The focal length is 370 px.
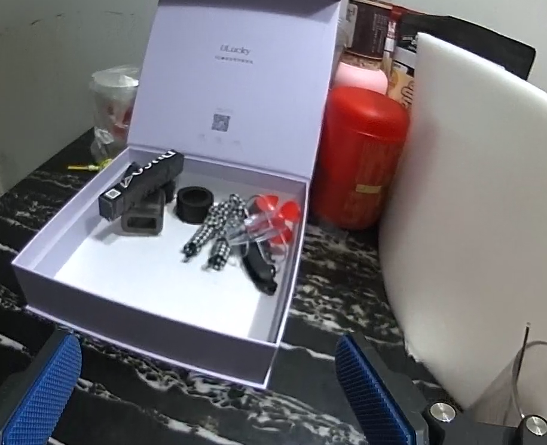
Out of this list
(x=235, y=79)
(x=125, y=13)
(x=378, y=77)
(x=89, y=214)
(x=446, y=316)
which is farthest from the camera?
(x=125, y=13)

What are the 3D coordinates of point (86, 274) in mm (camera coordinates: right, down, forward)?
(-179, 51, 319)

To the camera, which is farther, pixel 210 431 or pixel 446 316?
pixel 446 316

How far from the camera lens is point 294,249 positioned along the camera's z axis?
0.342 meters

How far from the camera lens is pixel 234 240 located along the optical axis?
1.200 ft

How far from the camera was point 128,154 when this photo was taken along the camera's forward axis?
16.41 inches

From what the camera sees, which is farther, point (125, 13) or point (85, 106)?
point (85, 106)

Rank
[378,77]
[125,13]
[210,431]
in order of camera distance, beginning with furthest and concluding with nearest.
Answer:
[125,13]
[378,77]
[210,431]

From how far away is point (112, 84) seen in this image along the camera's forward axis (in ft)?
1.325

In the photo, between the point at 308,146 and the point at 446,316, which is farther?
the point at 308,146

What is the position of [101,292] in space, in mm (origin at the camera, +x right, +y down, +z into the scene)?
(-157, 65, 309)

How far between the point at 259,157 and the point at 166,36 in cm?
19.0

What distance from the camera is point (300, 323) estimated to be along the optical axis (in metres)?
0.326

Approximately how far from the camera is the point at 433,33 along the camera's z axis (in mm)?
390

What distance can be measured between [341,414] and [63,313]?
0.797 feet

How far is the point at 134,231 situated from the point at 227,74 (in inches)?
8.13

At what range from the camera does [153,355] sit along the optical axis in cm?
26.8

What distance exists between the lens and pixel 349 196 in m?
0.414

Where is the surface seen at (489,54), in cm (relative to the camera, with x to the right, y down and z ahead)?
(24.1, -17.7, 31.9)

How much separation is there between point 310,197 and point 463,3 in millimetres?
403

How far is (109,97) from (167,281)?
249mm

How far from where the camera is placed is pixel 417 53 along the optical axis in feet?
1.139

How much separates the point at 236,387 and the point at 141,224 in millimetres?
199
